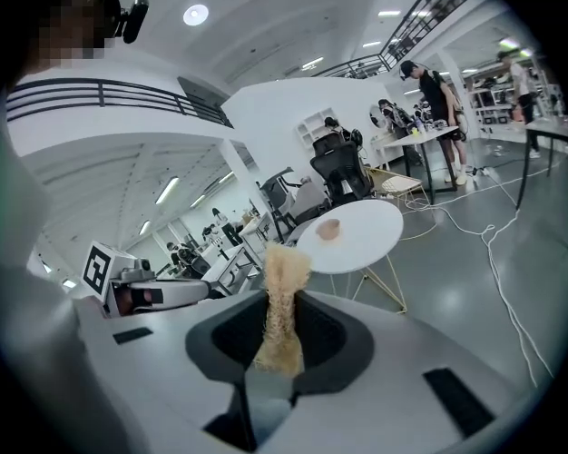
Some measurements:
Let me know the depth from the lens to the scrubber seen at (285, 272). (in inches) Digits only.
4.0
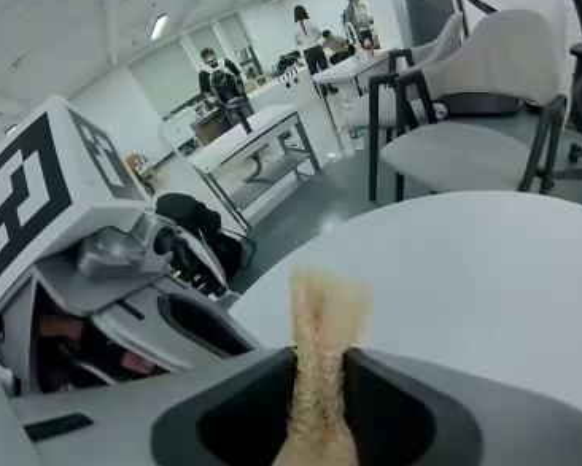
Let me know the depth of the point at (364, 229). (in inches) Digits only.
9.7
